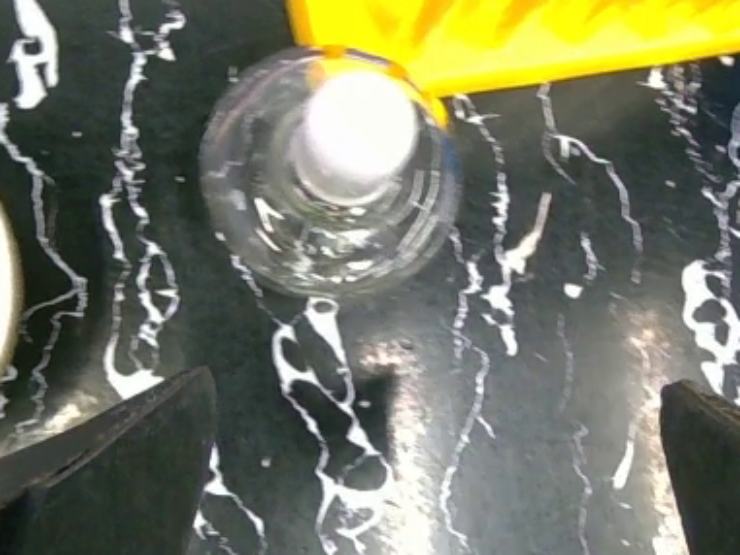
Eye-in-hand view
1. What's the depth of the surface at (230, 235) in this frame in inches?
Approximately 9.0in
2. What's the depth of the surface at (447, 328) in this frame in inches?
Approximately 11.1in
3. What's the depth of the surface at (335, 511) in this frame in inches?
Approximately 10.5in
